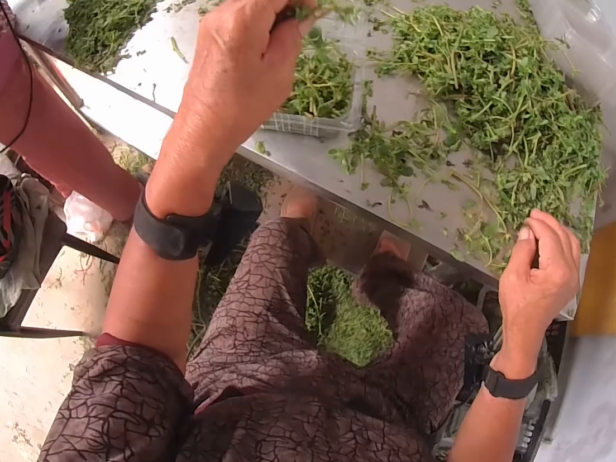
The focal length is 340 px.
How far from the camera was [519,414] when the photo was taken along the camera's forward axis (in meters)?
0.274

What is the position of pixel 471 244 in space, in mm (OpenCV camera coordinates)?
(157, 16, 305)

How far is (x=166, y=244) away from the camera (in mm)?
202

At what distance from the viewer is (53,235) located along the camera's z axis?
64.3cm

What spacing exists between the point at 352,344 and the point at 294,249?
590 mm

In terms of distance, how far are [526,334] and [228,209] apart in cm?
28.4

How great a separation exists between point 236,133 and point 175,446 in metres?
0.208

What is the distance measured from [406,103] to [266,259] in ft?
0.880

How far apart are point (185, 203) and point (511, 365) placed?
12.43 inches

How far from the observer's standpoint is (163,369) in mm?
229

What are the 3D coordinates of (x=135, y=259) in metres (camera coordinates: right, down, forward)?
(-0.118, 0.022, 0.214)

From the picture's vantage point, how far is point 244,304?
44.9 cm

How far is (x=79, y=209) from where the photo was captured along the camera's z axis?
3.166 feet

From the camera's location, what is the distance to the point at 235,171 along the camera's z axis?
37.69 inches

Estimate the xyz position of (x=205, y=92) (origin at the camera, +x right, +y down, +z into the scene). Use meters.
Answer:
(-0.058, -0.075, 0.173)

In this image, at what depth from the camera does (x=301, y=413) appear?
0.941ft

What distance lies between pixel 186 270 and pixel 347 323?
2.656 feet

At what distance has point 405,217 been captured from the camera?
310mm
